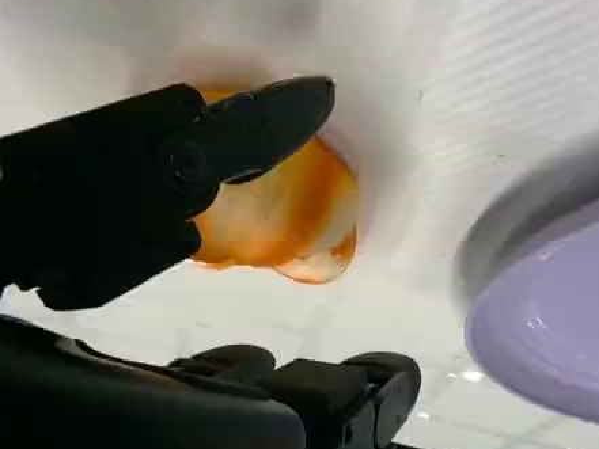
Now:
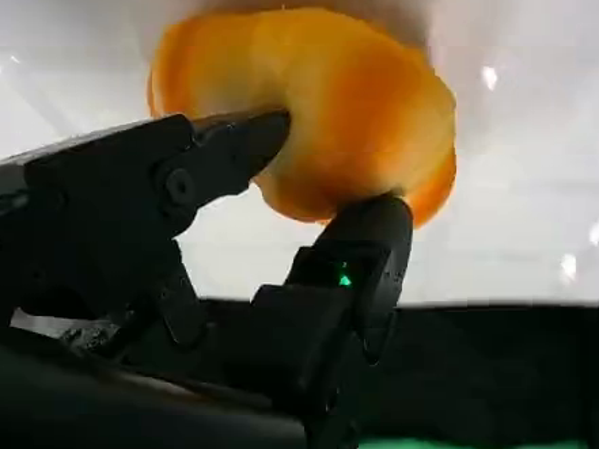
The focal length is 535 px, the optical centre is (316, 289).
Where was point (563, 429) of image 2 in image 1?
out of view
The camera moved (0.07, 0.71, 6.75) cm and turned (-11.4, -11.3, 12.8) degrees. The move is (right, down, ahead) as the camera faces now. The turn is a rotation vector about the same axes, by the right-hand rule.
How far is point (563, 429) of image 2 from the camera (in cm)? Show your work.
In image 1: out of view, so can't triangulate
Depth: about 70.2 cm
